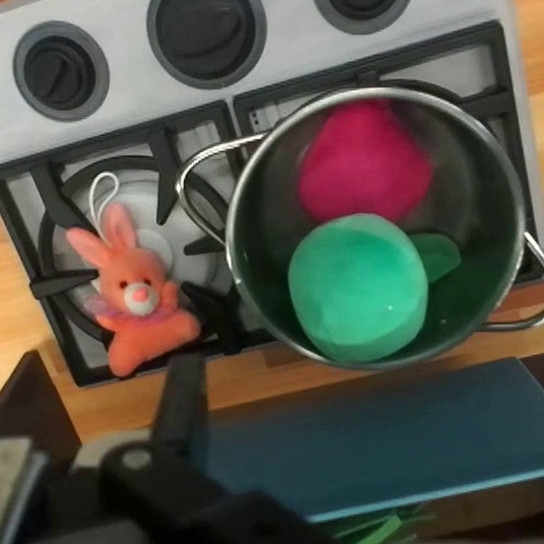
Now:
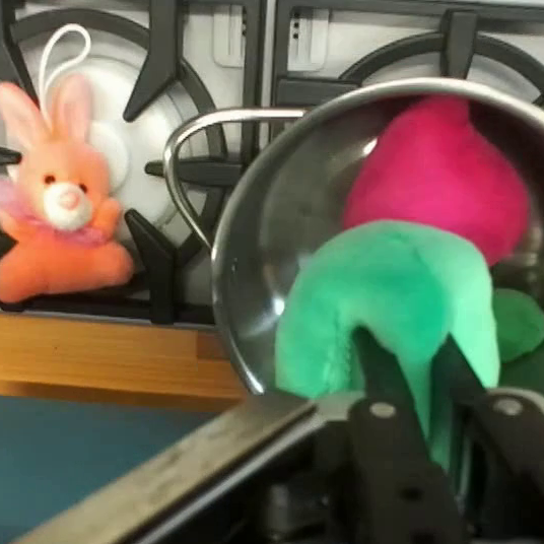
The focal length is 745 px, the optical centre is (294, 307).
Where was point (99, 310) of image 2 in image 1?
[186, 357]
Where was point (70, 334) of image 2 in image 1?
hidden
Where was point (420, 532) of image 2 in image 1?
on the gripper
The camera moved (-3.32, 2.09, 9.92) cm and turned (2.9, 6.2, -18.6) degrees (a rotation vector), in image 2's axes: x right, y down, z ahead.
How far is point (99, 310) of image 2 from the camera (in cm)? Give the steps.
Match in image 1: (186, 357)
Lens distortion: small
Without the rotation = (186, 357) rotated by (-2.9, -6.2, 18.6) degrees = (86, 345)
Parallax in y = 345 − 310 = 35 px
Pixels from centre = 345 − 307 = 38 px
Depth = (focal length × move down − pixels from centre × move ahead) ÷ parallax = (745 × 2.09 − 38 × 9.92) ÷ 35 = (1557.05 − 376.96) ÷ 35 = 1180.09 ÷ 35 = 33.7 cm
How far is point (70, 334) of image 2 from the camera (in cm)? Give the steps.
Match in image 1: hidden, so can't triangulate
Depth ≈ 36.3 cm
